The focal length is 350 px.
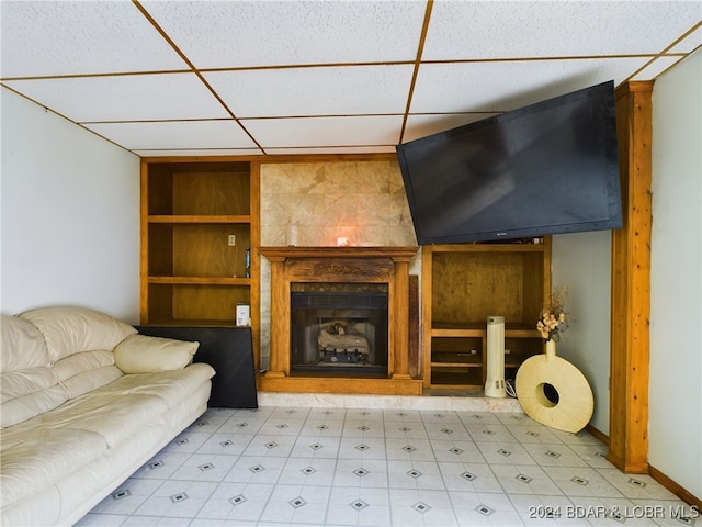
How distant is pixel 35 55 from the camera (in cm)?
183

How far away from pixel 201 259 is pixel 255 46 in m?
2.83

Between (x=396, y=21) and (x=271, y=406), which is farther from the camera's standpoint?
(x=271, y=406)

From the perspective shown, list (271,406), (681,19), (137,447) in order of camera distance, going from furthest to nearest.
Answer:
1. (271,406)
2. (137,447)
3. (681,19)

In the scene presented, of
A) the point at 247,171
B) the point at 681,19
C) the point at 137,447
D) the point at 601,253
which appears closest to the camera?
the point at 681,19

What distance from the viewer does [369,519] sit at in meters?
1.78

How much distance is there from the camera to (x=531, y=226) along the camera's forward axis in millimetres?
2262

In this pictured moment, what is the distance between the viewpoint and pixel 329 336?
362 cm

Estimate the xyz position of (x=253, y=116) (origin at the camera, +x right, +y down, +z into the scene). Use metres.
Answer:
(-0.71, -1.08, 2.59)

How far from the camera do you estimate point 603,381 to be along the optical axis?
8.50ft

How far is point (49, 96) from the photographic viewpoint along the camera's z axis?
2279 mm

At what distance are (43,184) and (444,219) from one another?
2877mm

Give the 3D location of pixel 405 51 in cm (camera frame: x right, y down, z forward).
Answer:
(28, -108, 179)

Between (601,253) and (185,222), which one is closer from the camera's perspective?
(601,253)

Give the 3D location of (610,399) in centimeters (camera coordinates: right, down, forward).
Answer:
(176, 92, 239)

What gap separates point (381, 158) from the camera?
3.51 m

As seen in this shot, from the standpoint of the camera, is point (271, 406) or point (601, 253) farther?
point (271, 406)

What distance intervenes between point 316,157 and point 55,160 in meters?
2.08

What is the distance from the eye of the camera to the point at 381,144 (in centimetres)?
322

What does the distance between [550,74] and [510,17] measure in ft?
2.22

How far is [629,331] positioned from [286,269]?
2.66m

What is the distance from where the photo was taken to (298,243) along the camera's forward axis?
3547 mm

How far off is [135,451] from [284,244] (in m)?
2.09
